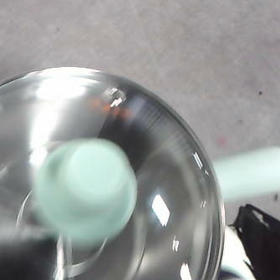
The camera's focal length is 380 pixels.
Is the knob at (85, 190) less than 7 centimetres away from the gripper tips or not? Write 1 for yes and 0 for no.
1

